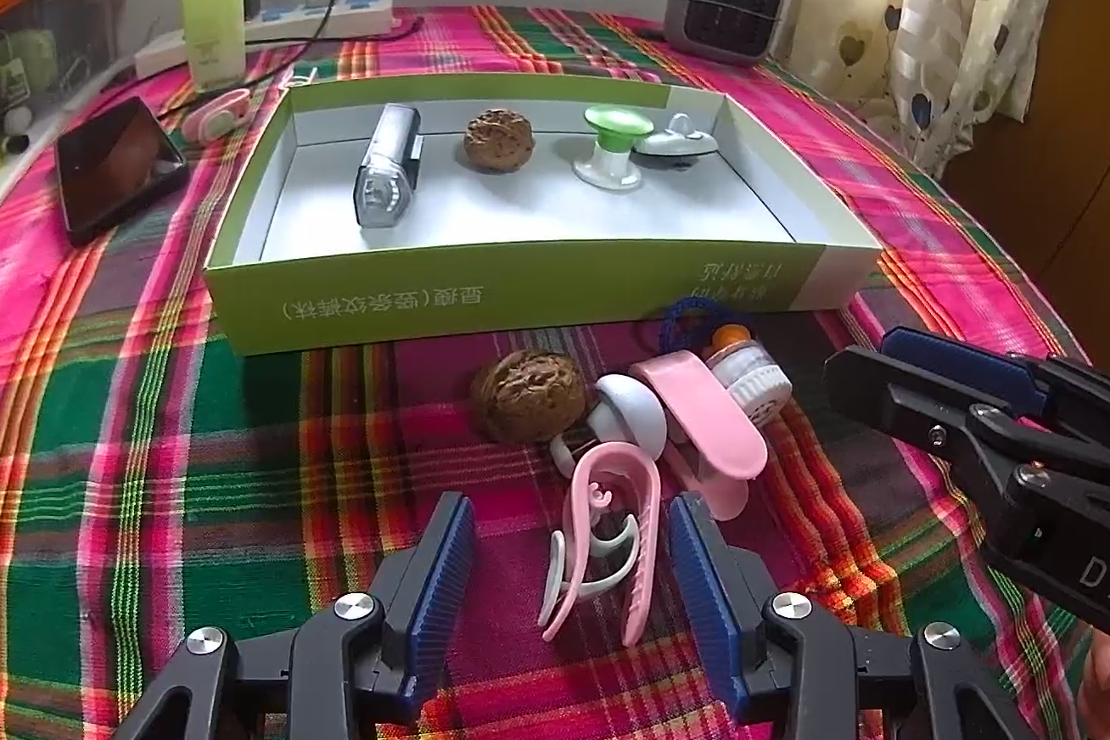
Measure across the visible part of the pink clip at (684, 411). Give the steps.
Real size ≈ 4.7 cm
Opposite edges: (646, 361), (748, 494)
Size in the image = √((748 - 646)² + (494 - 361)²) = 168 px
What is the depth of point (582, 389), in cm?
13.5
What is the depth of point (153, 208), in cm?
18.5
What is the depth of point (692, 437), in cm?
12.7
